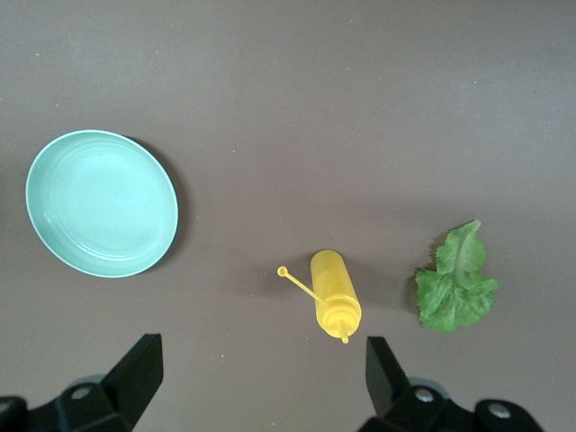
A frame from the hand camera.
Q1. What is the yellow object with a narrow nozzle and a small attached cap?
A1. A squeeze bottle

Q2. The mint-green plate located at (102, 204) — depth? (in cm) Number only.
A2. 47.5

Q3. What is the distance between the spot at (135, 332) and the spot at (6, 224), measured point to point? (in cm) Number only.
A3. 23.8

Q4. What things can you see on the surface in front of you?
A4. A plate, a squeeze bottle and a lettuce leaf

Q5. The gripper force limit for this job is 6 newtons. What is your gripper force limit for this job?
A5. 6 newtons

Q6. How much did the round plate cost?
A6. I can't tell the plate's price from a photo.

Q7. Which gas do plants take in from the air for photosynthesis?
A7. Carbon dioxide

